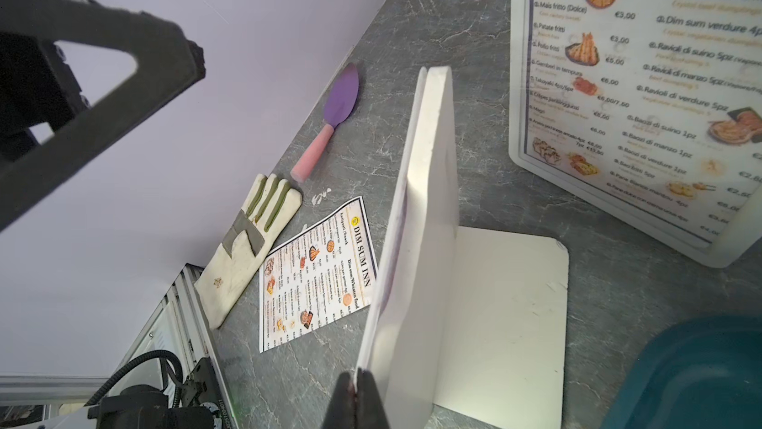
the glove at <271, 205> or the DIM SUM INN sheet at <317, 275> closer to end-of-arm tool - The DIM SUM INN sheet.
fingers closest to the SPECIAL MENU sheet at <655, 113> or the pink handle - The SPECIAL MENU sheet.
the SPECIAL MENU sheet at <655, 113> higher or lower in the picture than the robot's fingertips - Higher.
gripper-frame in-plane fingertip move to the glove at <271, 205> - 0.137 m left, 0.123 m down.
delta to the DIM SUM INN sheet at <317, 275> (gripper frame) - 0.049 m left, 0.162 m down, 0.276 m forward.
